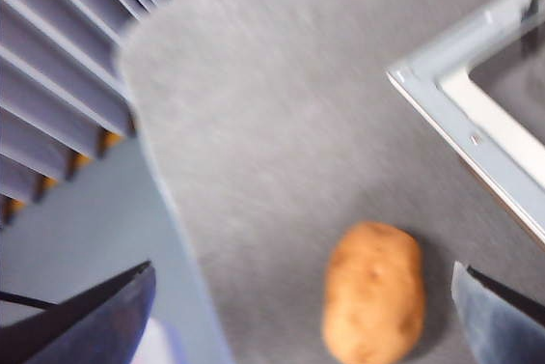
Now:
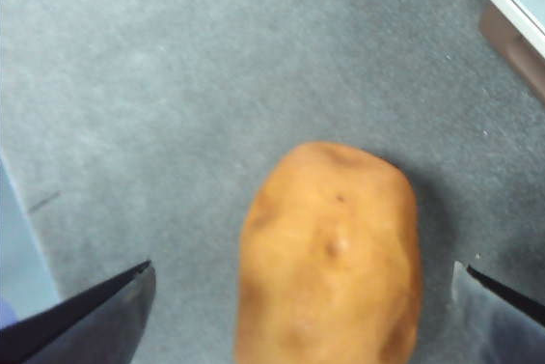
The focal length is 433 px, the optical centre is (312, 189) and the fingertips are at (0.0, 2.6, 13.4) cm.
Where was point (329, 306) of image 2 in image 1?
[372, 302]
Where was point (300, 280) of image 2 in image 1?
[357, 289]
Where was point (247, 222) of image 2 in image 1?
[328, 264]
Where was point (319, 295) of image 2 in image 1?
[367, 297]
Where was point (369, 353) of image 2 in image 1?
[394, 327]
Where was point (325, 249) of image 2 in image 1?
[370, 274]
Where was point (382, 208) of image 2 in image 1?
[400, 254]
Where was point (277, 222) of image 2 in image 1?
[345, 261]
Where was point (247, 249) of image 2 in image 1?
[330, 276]
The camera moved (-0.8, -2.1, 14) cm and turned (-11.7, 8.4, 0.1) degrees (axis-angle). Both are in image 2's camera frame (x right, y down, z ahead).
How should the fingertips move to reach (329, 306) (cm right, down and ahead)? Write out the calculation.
Match in image 1: (372, 302)
Lens distortion: small
Corrected for the turn = (372, 302) rotated by (11.7, -8.4, -0.1) degrees = (307, 210)
Parallax in y = 210 − 306 = -96 px
Pixels from centre = 210 − 189 = 21 px
Depth = (focal length × move down − pixels from centre × move ahead) / parallax = (433 × (-2.1) − 21 × 14) / (-96) = (-909.3 − 294) / (-96) = -1203.3 / (-96) = 12.5 cm
Right of the camera = (x − centre x) × depth / focal length = (329 − 312) × 12.5 / 433 = 0.5 cm
Down from the camera = (y − centre y) × depth / focal length = (306 − 189) × 12.5 / 433 = 3.4 cm
From the fingertips = (right, down, depth) − fingertips = (0.5, 3.4, 12.5) − (0.0, 2.6, 13.4) = (0.5, 0.8, -0.9) cm
Between the fingers? yes
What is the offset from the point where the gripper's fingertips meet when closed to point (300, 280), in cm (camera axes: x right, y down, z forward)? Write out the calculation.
Match in image 1: (357, 289)
Lens distortion: small
Corrected for the turn = (357, 289) rotated by (11.7, -8.4, -0.1) degrees = (293, 198)
Parallax in y = 198 − 280 = -82 px
Pixels from centre = 198 − 189 = 9 px
Depth = (focal length × move down − pixels from centre × move ahead) / parallax = (433 × (-2.1) − 9 × 14) / (-82) = (-909.3 − 126) / (-82) = -1035.3 / (-82) = 12.6 cm
Right of the camera = (x − centre x) × depth / focal length = (300 − 312) × 12.6 / 433 = -0.3 cm
Down from the camera = (y − centre y) × depth / focal length = (280 − 189) × 12.6 / 433 = 2.6 cm
From the fingertips = (right, down, depth) − fingertips = (-0.3, 2.6, 12.6) − (0.0, 2.6, 13.4) = (-0.3, 0.0, -0.8) cm
Between the fingers? yes
